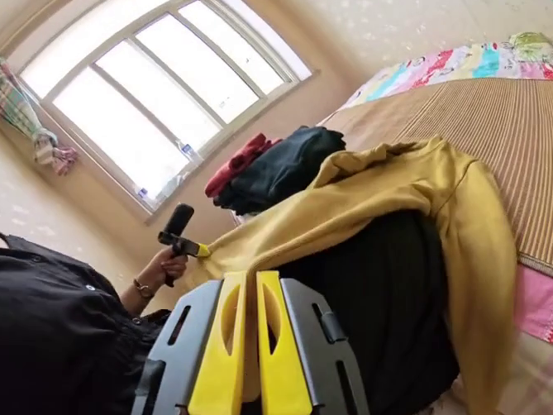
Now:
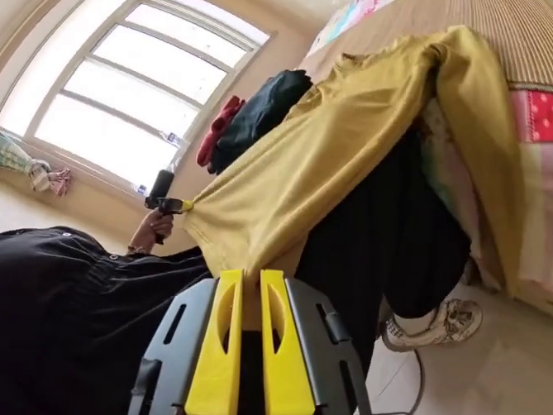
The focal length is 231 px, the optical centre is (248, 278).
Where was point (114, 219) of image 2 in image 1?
[108, 216]
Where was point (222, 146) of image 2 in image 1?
[235, 187]
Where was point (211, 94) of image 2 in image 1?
[237, 116]
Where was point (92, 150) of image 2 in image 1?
[105, 137]
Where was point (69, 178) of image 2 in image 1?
[72, 160]
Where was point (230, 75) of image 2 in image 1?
[261, 102]
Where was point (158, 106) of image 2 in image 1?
[182, 112]
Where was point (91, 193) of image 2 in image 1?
[91, 181]
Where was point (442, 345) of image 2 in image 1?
out of view
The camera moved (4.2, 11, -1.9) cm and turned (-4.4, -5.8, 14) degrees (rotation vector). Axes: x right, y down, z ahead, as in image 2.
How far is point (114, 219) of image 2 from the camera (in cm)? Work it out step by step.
In image 1: (108, 216)
Lens distortion: too large to triangulate
Estimated depth ≈ 144.9 cm
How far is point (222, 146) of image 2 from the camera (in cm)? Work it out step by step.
In image 1: (235, 187)
Lens distortion: too large to triangulate
Estimated depth ≈ 70.3 cm
